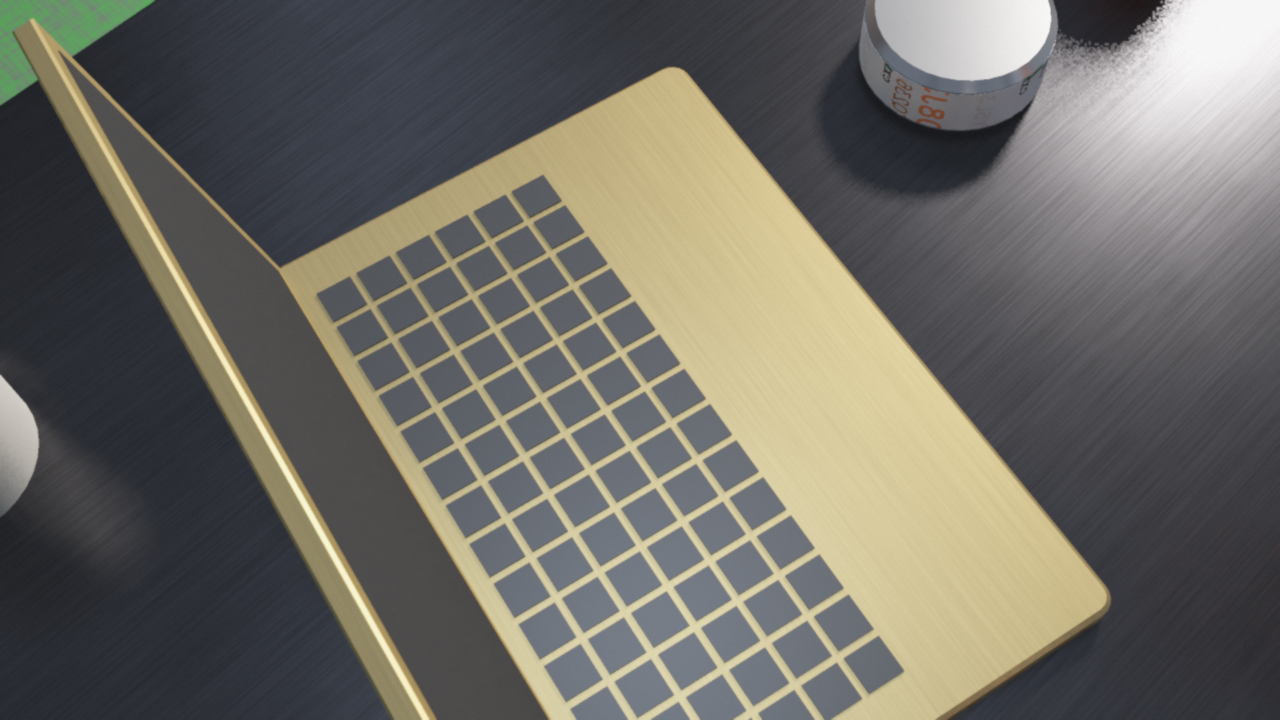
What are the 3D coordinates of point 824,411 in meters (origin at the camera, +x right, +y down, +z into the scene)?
(0.074, 0.021, 0.609)

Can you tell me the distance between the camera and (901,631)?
56.6cm

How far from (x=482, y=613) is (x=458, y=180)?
204 mm

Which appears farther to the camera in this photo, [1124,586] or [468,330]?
[468,330]

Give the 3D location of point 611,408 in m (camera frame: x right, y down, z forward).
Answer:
(-0.011, 0.020, 0.612)

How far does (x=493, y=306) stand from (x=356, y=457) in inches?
5.31

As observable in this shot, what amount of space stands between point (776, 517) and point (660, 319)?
99 mm

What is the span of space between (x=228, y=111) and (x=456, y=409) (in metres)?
0.199

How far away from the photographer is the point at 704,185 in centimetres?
66.1

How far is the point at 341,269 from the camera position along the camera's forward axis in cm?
64.7

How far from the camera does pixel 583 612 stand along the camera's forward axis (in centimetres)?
57.2

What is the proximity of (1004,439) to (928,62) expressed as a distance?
16.9 centimetres

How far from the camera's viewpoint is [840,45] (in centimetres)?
71.0

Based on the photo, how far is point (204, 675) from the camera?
578 millimetres

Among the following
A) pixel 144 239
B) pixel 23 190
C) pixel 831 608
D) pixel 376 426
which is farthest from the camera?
pixel 23 190

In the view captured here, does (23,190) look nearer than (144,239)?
No

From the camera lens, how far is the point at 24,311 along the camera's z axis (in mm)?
656

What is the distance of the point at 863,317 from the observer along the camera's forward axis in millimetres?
629

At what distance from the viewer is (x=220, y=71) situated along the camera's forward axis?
71.4 cm

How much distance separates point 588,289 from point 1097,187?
0.230 metres

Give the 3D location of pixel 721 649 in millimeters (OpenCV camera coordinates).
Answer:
(30, 107, 563)

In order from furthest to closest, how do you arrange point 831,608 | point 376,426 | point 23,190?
point 23,190 > point 376,426 > point 831,608

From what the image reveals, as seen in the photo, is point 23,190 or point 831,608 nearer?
point 831,608
